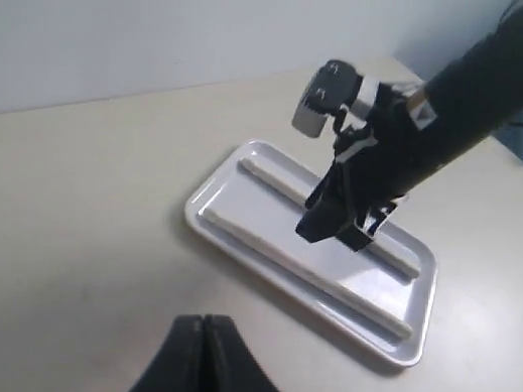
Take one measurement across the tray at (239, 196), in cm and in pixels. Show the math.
True size: about 26.4 cm
Opposite edges: (210, 177), (429, 319)
Size in pixels = sqrt((429 - 210)^2 + (319 - 177)^2) = 261 px
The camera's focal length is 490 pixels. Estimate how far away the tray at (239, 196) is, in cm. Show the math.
Distance from the camera = focal length * true size / size in pixels = 490 * 26.4 / 261 = 49.6 cm
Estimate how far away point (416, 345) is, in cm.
47.2
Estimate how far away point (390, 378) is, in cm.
44.6
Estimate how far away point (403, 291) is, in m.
0.524
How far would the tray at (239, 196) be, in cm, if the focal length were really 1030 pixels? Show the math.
Distance from the camera = focal length * true size / size in pixels = 1030 * 26.4 / 261 = 104.2 cm
